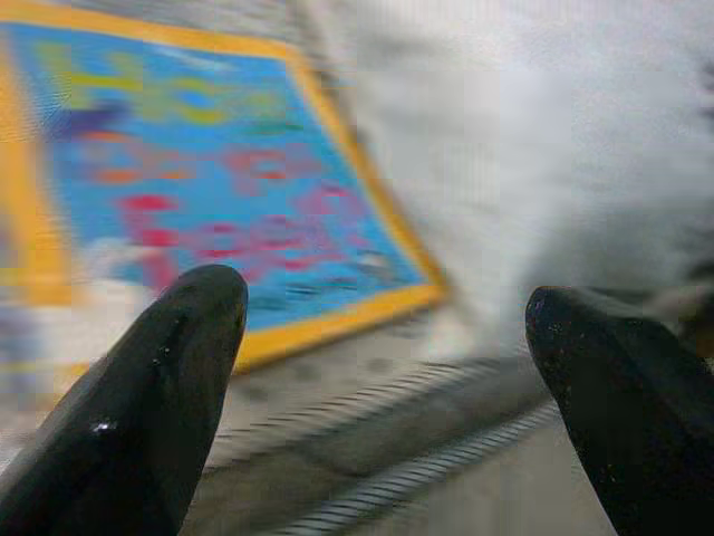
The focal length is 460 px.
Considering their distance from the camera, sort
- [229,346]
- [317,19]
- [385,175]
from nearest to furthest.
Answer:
1. [229,346]
2. [385,175]
3. [317,19]

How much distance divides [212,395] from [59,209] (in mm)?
112

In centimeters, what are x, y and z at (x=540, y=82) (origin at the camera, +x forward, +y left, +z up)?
(17.7, -7.0, 7.3)

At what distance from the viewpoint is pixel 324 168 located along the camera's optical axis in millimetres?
221

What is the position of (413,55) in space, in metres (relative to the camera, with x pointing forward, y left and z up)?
(0.219, -0.026, 0.103)

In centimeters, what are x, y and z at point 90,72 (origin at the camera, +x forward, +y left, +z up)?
(19.3, 11.5, 8.3)

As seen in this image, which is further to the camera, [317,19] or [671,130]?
[317,19]

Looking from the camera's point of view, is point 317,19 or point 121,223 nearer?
point 121,223

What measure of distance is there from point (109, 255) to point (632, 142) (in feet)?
0.627

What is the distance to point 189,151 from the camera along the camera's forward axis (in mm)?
190

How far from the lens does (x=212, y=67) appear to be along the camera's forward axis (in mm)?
229

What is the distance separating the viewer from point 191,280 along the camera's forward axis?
86mm

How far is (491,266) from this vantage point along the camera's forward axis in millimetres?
189

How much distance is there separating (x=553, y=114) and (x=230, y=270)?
140 mm

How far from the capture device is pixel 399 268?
8.05 inches

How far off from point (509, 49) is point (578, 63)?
0.091ft

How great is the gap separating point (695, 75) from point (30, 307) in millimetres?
246

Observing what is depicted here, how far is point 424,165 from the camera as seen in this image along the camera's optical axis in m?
0.218

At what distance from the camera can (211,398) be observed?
3.18 inches

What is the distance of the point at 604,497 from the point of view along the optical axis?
0.242 feet

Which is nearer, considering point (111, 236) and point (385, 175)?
point (111, 236)

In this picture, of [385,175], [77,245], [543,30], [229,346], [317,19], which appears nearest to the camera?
[229,346]

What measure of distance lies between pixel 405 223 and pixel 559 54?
9.5 centimetres
